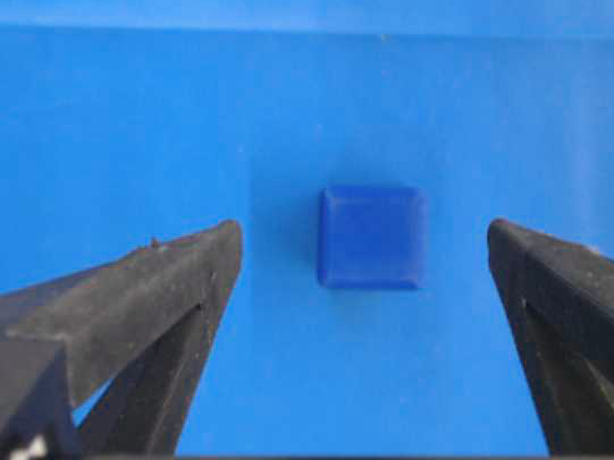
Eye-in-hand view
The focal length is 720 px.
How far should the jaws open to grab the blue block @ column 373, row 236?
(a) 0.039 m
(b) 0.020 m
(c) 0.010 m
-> (a) 0.039 m
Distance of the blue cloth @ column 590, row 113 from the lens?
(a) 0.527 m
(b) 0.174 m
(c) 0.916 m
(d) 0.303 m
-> (d) 0.303 m
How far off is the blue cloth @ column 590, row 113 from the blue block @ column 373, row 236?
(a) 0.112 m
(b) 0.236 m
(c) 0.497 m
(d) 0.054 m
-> (a) 0.112 m
